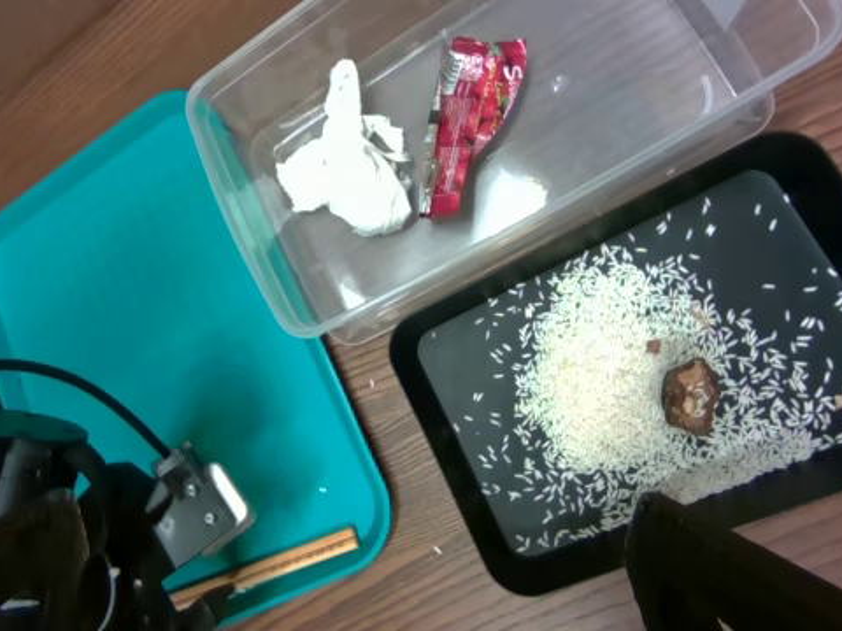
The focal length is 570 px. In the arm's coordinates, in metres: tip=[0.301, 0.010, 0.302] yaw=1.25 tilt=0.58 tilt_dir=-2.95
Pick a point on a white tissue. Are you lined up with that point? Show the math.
White tissue: pixel (335, 174)
Spot straight below the gripper: (491, 393)
Gap right in the image ≈ -0.102 m
Gap up in the image ≈ 0.149 m
Image right, in the arm's axes = (cos(yaw), sin(yaw)) = (cos(1.25), sin(1.25)) = (0.315, 0.949)
Image up, in the arm's axes = (-sin(yaw), cos(yaw)) = (-0.949, 0.315)
Move = gap right × image right + gap up × image up = -0.102 × (0.315, 0.949) + 0.149 × (-0.949, 0.315) = (-0.174, -0.050) m
Goal = tip + move = (0.301, 0.010) + (-0.174, -0.050) = (0.127, -0.040) m
Distance to move = √((-0.174)² + (-0.050)²) = 0.181 m
Lined up (within 0.02 m)? 0.181 ≥ 0.02, so no
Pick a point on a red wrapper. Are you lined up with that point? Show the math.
Red wrapper: pixel (485, 67)
Spot straight below the gripper: (491, 393)
Gap right in the image ≈ -0.002 m
Gap up in the image ≈ 0.218 m
Image right, in the arm's axes = (cos(yaw), sin(yaw)) = (cos(1.25), sin(1.25)) = (0.315, 0.949)
Image up, in the arm's axes = (-sin(yaw), cos(yaw)) = (-0.949, 0.315)
Move = gap right × image right + gap up × image up = -0.002 × (0.315, 0.949) + 0.218 × (-0.949, 0.315) = (-0.208, 0.067) m
Goal = tip + move = (0.301, 0.010) + (-0.208, 0.067) = (0.093, 0.077) m
Distance to move = √((-0.208)² + 0.067²) = 0.219 m
Lined up (within 0.02 m)? 0.219 ≥ 0.02, so no
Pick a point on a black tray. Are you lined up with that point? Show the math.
Black tray: pixel (792, 163)
Spot straight below the gripper: (491, 393)
Gap right in the image ≈ 0.174 m
Gap up in the image ≈ 0.140 m
Image right, in the arm's axes = (cos(yaw), sin(yaw)) = (cos(1.25), sin(1.25)) = (0.315, 0.949)
Image up, in the arm's axes = (-sin(yaw), cos(yaw)) = (-0.949, 0.315)
Move = gap right × image right + gap up × image up = 0.174 × (0.315, 0.949) + 0.140 × (-0.949, 0.315) = (-0.078, 0.209) m
Goal = tip + move = (0.301, 0.010) + (-0.078, 0.209) = (0.223, 0.219) m
Distance to move = √((-0.078)² + 0.209²) = 0.223 m
Lined up (within 0.02 m)? 0.223 ≥ 0.02, so no
